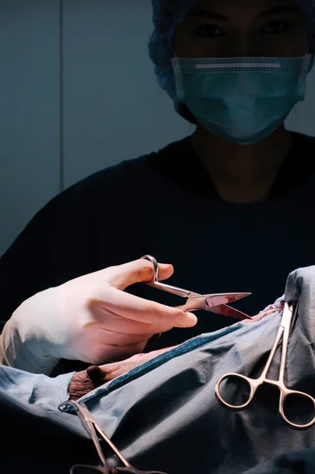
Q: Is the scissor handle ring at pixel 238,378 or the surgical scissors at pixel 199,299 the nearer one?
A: The scissor handle ring
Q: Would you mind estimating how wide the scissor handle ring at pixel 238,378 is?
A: 2.8 centimetres
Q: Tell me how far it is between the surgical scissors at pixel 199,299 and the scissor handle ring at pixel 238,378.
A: 26.9 centimetres
